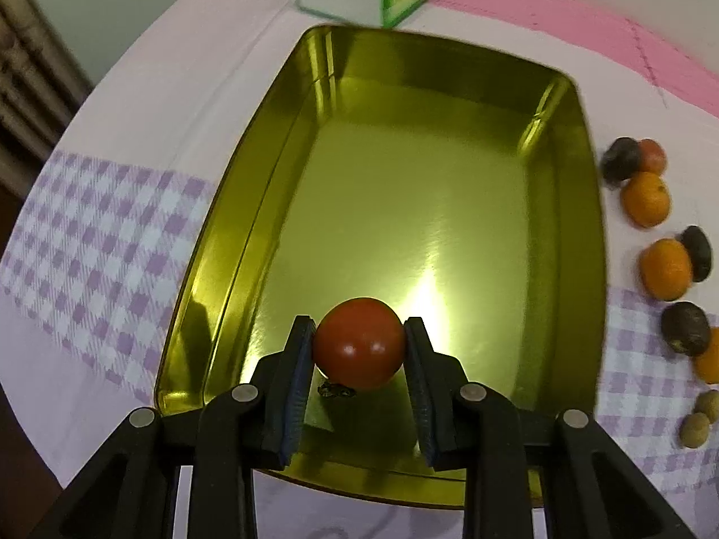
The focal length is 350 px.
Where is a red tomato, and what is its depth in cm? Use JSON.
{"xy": [360, 339], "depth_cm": 10.6}
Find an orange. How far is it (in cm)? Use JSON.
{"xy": [643, 196], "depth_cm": 17.1}
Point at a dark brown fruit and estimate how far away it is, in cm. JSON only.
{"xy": [621, 160], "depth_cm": 17.9}
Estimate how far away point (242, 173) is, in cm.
15.8
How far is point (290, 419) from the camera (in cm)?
7.4
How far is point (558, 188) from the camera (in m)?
0.195
